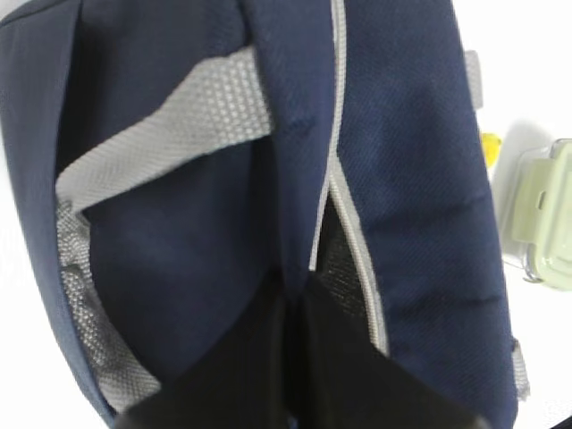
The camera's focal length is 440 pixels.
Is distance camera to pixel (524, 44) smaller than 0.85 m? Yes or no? yes
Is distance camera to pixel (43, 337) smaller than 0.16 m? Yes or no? no
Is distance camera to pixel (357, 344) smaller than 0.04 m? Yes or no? no
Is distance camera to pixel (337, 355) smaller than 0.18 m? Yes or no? yes
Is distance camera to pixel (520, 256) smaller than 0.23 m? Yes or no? no
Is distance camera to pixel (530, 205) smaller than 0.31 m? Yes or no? no
